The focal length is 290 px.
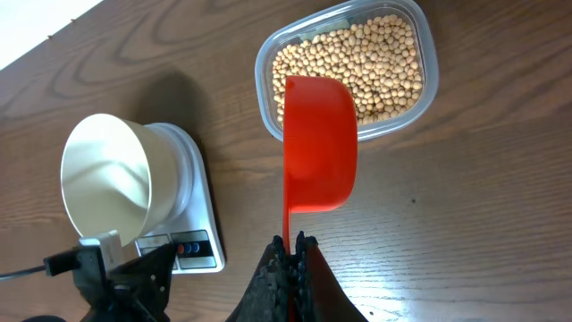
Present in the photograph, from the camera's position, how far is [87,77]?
512 millimetres

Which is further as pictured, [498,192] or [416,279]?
[416,279]

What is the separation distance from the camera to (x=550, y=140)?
0.833 ft

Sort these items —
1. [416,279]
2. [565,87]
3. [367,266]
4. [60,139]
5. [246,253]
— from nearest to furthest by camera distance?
[565,87], [416,279], [367,266], [246,253], [60,139]

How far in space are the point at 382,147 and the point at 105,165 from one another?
0.378 meters

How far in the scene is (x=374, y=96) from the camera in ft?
0.882

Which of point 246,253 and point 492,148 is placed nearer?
point 492,148

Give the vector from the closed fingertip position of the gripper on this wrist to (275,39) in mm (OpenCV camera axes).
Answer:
(-7, -151, 186)

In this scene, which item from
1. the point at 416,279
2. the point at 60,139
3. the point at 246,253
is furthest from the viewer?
the point at 60,139

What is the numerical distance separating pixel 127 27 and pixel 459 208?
20.95 inches

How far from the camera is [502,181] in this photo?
27.0cm

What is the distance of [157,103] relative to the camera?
44.4 cm

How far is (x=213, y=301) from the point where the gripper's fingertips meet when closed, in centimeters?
37.7

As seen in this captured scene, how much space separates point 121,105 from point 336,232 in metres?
0.398

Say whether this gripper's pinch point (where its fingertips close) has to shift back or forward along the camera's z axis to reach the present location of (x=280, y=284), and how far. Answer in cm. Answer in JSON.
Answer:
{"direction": "back", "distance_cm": 2.4}

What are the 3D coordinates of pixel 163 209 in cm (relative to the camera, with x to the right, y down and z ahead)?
(-14.4, 6.0, 34.7)

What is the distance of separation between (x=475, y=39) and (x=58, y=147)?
2.250ft

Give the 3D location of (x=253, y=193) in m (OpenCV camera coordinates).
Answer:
(-0.039, 0.045, 0.381)

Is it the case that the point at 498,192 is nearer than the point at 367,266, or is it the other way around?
the point at 498,192

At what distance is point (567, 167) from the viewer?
250 millimetres

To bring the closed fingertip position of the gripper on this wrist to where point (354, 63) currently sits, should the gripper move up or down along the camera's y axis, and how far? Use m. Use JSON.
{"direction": "up", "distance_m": 0.125}

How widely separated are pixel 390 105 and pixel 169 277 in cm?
34.3

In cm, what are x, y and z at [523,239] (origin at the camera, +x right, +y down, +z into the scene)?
(22.1, 7.4, 26.5)

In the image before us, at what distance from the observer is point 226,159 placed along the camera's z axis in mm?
396

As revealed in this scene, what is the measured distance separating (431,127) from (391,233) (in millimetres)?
119

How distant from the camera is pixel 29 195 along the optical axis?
606 mm

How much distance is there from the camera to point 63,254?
0.996ft
